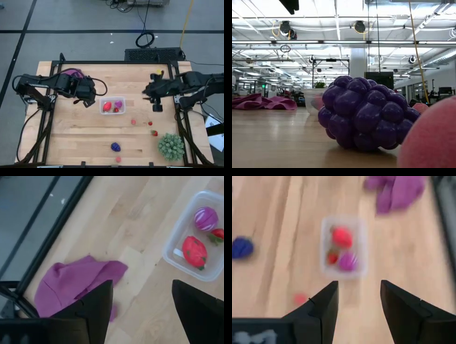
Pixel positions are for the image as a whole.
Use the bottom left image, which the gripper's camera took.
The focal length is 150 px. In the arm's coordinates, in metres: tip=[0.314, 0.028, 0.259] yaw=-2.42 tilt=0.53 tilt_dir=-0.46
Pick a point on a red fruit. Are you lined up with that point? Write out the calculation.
Red fruit: pixel (194, 252)
Spot straight below the gripper: (159, 284)
Offset right in the picture ≈ 0.077 m
Offset up in the picture ≈ 0.067 m
Picture right, in the arm's axes = (cos(yaw), sin(yaw)) = (cos(-2.42), sin(-2.42)) = (-0.751, -0.661)
Picture up, in the arm's axes = (-sin(yaw), cos(yaw)) = (0.661, -0.751)
Move = offset right × picture right + offset up × picture up = 0.077 × (-0.751, -0.661) + 0.067 × (0.661, -0.751) = (-0.014, -0.101) m
Goal = tip + move = (0.314, 0.028) + (-0.014, -0.101) = (0.300, -0.073) m
Length of the move = √((-0.014)² + (-0.101)²) = 0.102 m
Lined up (within 0.02 m)? 0.102 ≥ 0.02, so no
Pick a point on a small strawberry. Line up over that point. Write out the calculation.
Small strawberry: pixel (217, 234)
Spot straight below the gripper: (159, 284)
Offset right in the picture ≈ 0.130 m
Offset up in the picture ≈ 0.107 m
Picture right, in the arm's axes = (cos(yaw), sin(yaw)) = (cos(-2.42), sin(-2.42)) = (-0.751, -0.661)
Picture up, in the arm's axes = (-sin(yaw), cos(yaw)) = (0.661, -0.751)
Move = offset right × picture right + offset up × picture up = 0.130 × (-0.751, -0.661) + 0.107 × (0.661, -0.751) = (-0.027, -0.166) m
Goal = tip + move = (0.314, 0.028) + (-0.027, -0.166) = (0.287, -0.138) m
Length of the move = √((-0.027)² + (-0.166)²) = 0.168 m
Lined up to begin with (within 0.02 m)? 0.168 ≥ 0.02, so no
